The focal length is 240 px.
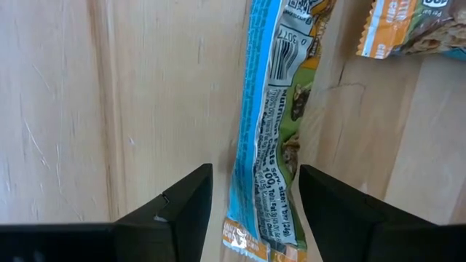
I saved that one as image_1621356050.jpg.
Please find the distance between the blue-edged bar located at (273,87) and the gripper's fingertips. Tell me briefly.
My estimate: 4.5 cm.
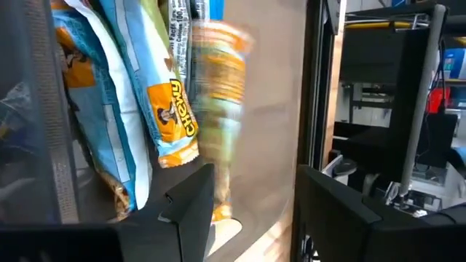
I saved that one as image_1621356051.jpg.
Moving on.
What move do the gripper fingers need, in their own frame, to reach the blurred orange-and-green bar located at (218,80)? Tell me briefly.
2.1 cm left, 3.6 cm up and 5.5 cm forward, gripper frame.
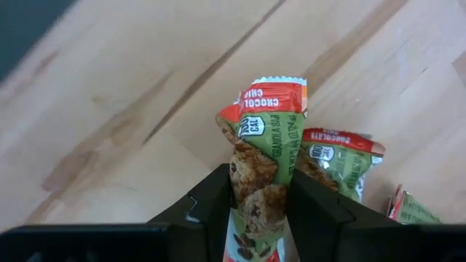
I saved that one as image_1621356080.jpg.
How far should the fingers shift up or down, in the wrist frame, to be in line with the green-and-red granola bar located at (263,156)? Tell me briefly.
1.8 cm up relative to the gripper axis.
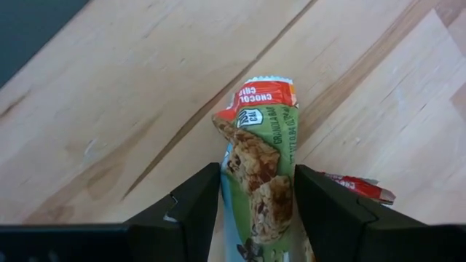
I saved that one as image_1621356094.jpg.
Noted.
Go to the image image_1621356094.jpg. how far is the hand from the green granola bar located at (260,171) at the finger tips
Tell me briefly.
Looks like 1.9 cm.
